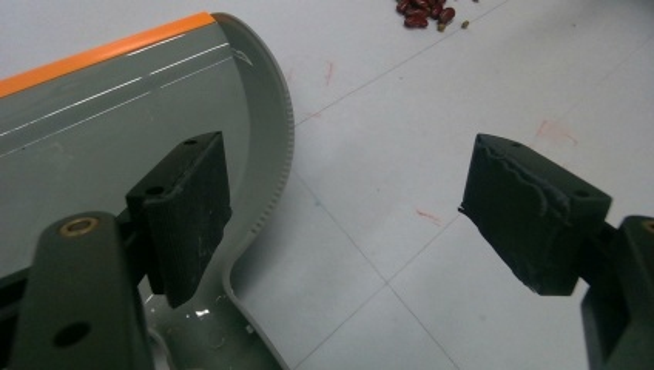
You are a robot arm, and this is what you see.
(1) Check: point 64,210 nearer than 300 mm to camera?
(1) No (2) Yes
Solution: 2
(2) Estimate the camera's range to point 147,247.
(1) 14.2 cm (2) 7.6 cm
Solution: 2
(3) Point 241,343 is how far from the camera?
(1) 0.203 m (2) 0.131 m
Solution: 2
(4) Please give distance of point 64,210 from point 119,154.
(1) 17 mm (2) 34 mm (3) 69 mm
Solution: 2
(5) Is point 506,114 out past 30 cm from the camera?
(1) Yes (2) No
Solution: 2
